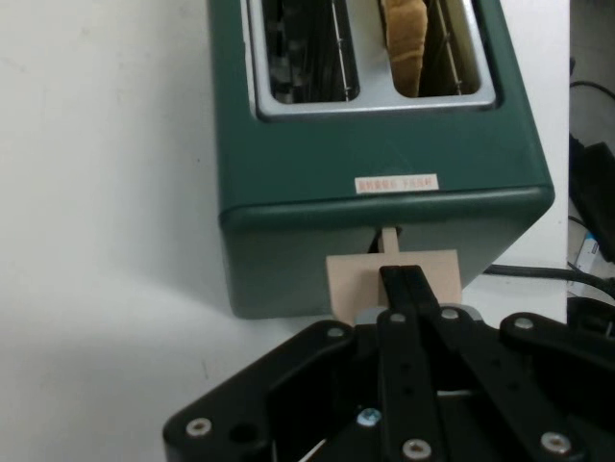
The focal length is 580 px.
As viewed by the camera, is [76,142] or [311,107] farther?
[76,142]

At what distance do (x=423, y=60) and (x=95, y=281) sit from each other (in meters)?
0.225

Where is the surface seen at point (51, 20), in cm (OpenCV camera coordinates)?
(-18.2, -14.8, 41.5)

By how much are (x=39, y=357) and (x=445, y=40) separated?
272 mm

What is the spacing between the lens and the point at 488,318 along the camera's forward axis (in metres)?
0.360

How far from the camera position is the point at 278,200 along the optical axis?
203 millimetres

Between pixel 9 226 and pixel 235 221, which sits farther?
pixel 9 226

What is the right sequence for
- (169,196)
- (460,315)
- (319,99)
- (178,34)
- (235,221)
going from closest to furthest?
(460,315) → (235,221) → (319,99) → (169,196) → (178,34)

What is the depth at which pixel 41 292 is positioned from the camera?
344 mm

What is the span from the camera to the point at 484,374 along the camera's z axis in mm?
116

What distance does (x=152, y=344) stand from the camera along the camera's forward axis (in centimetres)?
33.8

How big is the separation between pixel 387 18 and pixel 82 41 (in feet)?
0.886

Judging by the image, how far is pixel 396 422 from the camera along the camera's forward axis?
101 mm

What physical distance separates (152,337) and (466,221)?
20.3cm

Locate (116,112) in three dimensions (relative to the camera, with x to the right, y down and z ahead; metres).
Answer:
(-0.128, -0.079, 0.392)

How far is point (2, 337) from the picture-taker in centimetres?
33.3

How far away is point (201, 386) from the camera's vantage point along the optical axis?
0.331 meters

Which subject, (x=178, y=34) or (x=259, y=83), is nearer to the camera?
(x=259, y=83)

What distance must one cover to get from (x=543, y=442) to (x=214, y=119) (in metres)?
0.166

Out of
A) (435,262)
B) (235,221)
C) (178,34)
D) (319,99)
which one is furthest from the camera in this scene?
(178,34)

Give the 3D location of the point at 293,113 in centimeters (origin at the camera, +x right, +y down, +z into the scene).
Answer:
(-0.5, -4.4, 21.6)

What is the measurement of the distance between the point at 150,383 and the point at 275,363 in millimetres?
222

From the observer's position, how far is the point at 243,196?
0.668 ft
